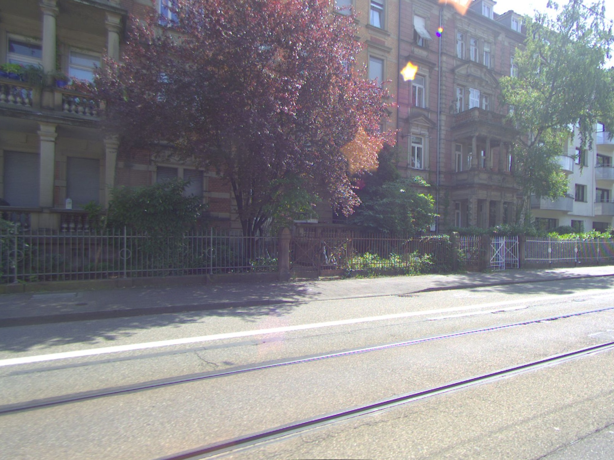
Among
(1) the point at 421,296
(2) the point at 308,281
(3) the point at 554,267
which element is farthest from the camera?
(3) the point at 554,267

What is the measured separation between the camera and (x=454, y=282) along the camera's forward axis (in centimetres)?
1143

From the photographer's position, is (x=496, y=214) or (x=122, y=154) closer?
(x=122, y=154)

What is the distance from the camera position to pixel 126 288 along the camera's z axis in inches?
356

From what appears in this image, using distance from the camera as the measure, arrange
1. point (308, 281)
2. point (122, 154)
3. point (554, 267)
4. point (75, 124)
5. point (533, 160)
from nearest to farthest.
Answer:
point (308, 281), point (75, 124), point (122, 154), point (554, 267), point (533, 160)

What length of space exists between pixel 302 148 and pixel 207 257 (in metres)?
3.96

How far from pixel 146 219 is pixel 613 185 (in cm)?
4000

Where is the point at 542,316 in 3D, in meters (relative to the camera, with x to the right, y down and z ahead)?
(4.55, 1.60, 7.00)

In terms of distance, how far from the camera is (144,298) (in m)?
7.91

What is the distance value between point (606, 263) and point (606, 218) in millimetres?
16403

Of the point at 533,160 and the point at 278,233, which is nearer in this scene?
the point at 278,233

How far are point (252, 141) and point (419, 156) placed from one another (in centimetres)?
1463

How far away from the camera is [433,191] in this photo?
892 inches

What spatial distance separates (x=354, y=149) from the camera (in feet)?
35.3

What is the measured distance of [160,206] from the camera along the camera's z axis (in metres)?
9.53

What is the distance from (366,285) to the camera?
1088cm

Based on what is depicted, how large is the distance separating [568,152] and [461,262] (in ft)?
71.0

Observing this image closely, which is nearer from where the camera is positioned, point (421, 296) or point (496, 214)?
point (421, 296)

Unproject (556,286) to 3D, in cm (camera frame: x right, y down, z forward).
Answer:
(767, 166, 1109)

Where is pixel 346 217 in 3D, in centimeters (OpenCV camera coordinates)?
(213, -61, 1995)

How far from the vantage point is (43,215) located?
12268 millimetres

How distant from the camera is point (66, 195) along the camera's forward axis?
1256 centimetres

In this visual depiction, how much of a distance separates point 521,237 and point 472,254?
308 cm
